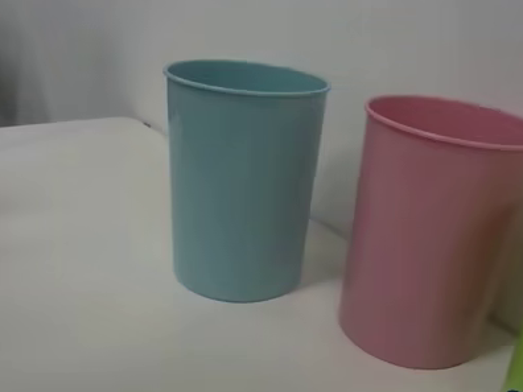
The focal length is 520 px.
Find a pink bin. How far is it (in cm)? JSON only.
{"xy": [435, 213], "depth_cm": 41.3}
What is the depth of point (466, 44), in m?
0.52
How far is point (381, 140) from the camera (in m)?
0.42
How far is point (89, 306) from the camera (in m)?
0.51
